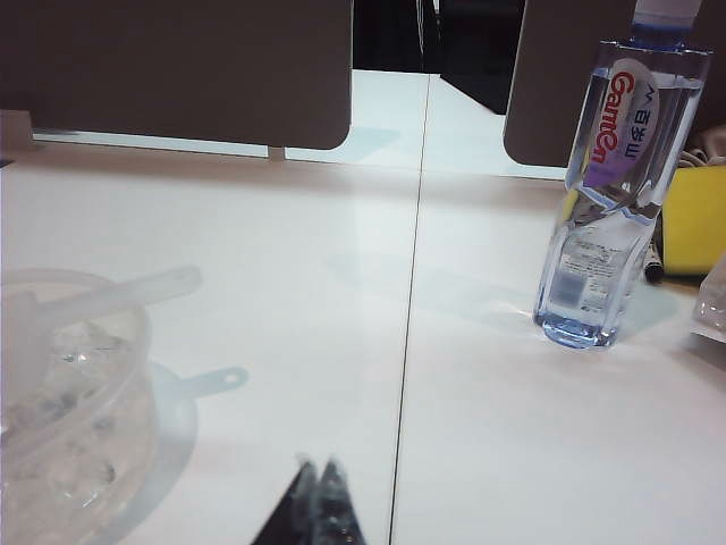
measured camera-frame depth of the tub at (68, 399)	0.281 meters.
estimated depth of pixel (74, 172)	0.636 meters.
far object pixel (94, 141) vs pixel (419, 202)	Pixel (94, 141).
